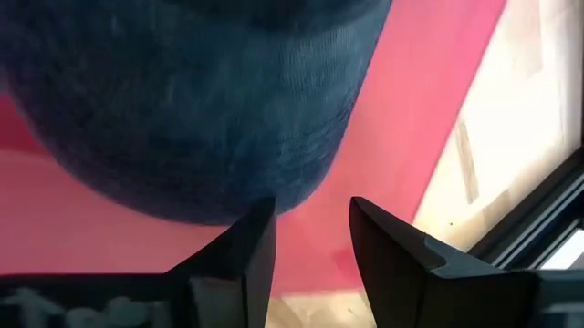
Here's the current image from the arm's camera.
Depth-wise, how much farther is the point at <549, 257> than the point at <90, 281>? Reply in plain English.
Around 0.258 metres deeper.
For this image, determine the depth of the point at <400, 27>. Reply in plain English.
Somewhere near 0.169 metres.
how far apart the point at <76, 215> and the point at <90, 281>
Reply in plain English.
roughly 0.117 metres
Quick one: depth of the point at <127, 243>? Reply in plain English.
Looks like 0.142 metres.
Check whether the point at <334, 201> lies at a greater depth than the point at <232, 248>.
Yes.
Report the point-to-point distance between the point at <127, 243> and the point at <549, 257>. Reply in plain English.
Roughly 0.373 metres in a straight line.
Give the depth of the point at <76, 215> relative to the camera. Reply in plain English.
Maybe 0.128 metres.
